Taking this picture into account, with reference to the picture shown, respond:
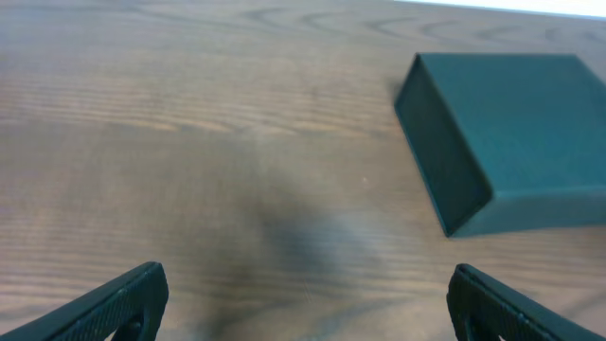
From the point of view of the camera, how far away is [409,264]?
0.278 metres

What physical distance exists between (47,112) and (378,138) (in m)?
0.373

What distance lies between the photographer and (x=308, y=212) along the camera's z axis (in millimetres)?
299

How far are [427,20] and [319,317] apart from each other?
1.729ft

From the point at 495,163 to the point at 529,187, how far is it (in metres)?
0.030

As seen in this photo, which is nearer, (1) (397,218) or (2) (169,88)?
(1) (397,218)

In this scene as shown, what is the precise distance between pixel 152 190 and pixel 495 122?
32.5 centimetres

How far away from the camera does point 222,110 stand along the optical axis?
365 mm

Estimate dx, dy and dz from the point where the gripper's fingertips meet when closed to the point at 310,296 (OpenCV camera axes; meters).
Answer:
(0.004, 0.070, 0.158)

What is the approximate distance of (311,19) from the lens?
1.651ft

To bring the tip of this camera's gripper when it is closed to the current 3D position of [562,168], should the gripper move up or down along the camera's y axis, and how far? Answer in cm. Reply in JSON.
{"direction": "up", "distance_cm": 3.6}

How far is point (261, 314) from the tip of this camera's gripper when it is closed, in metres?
0.171

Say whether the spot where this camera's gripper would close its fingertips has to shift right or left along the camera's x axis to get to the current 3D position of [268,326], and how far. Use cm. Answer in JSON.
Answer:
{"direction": "left", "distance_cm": 2.8}

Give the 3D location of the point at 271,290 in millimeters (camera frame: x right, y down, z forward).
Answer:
(-29, 99, 254)

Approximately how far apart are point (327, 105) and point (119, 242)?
10.50 inches

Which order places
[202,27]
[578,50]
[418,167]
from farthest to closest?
[578,50] → [202,27] → [418,167]

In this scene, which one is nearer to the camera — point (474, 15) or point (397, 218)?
point (397, 218)

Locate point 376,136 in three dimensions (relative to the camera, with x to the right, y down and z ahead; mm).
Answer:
(84, -41, 365)

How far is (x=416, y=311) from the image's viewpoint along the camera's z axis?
0.255 m

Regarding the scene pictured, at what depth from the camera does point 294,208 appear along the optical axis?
299mm

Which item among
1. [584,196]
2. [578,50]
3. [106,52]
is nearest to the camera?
[584,196]

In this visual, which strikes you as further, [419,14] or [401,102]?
[419,14]

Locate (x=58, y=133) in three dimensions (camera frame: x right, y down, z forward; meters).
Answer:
(-0.262, -0.040, 0.322)

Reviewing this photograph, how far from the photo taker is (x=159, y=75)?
1.276ft

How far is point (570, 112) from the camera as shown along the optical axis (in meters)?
0.295

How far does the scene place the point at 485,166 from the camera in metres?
0.245

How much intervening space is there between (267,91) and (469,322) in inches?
13.86
